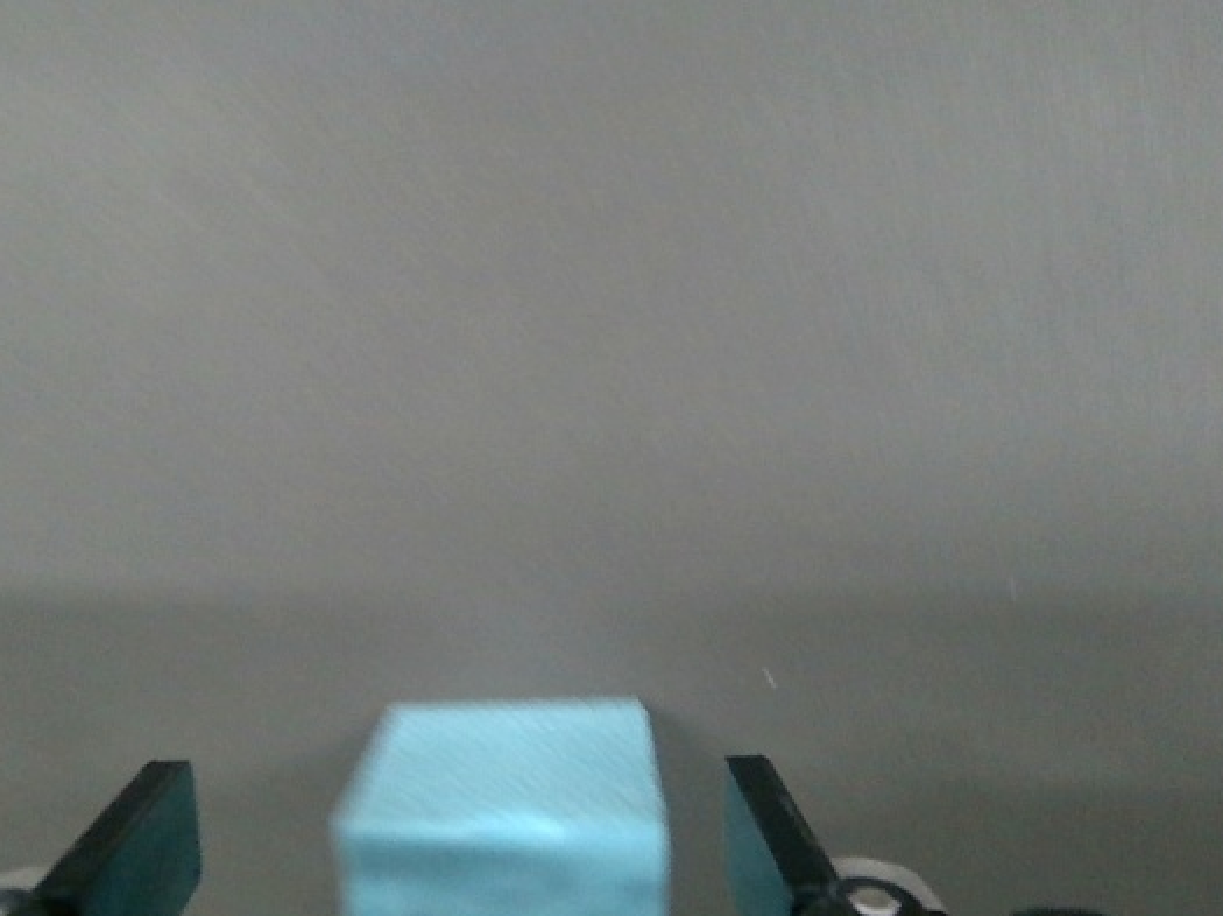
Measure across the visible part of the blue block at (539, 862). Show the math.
Real span ≈ 5.9 cm
Endpoints: (339, 866), (670, 861)
Span in pixels = √((670 - 339)² + (866 - 861)²) = 331 px
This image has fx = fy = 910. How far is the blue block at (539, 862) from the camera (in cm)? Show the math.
Distance from the camera = focal length · real span / span in pixels = 910 · 5.9 / 331 = 16.2 cm
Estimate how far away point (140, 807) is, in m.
0.133
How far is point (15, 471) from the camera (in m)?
0.211
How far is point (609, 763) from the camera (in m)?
0.180
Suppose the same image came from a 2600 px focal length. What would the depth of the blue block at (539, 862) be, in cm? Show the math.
Distance from the camera = focal length · real span / span in pixels = 2600 · 5.9 / 331 = 46.3 cm
